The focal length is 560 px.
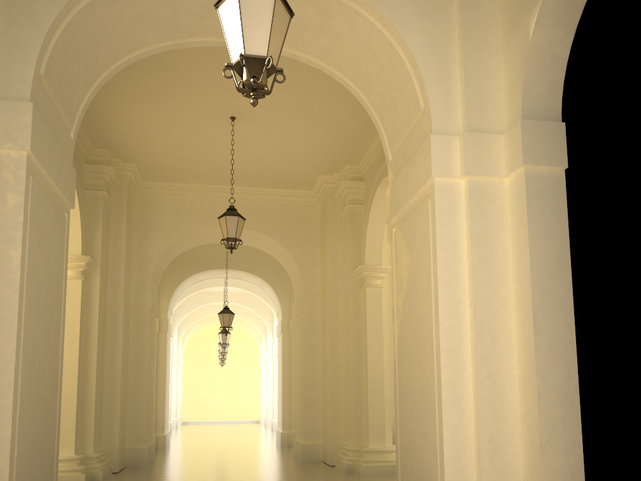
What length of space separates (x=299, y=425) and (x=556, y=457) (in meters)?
9.51

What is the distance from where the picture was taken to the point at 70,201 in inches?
238

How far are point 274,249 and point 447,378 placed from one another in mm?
9932

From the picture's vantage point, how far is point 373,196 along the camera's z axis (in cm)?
1143

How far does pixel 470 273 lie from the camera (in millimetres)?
5201

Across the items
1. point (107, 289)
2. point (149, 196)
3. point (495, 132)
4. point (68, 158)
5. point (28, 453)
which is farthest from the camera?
point (149, 196)

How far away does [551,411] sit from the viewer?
4.63 meters

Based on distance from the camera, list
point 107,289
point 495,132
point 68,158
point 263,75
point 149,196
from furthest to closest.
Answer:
point 149,196 → point 107,289 → point 68,158 → point 495,132 → point 263,75

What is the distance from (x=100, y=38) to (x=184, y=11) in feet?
3.04

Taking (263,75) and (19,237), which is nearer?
(263,75)

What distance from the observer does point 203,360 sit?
126 ft

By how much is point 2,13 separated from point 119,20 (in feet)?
3.83

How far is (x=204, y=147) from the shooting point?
11.8 m

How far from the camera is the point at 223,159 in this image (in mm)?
12375

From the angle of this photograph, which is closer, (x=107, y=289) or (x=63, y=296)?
(x=63, y=296)

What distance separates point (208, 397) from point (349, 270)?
2870cm

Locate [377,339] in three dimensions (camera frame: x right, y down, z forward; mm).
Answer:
(1193, 2056, 11484)

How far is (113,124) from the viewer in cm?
1086

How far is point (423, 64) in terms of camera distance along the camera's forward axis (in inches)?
228

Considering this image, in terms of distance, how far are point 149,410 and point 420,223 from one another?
31.5 ft

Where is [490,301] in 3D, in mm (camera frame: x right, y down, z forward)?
(1575, 560, 5130)

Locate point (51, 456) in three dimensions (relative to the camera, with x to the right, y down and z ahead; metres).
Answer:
(-2.64, 2.10, 5.20)

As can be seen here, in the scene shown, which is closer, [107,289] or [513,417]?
[513,417]
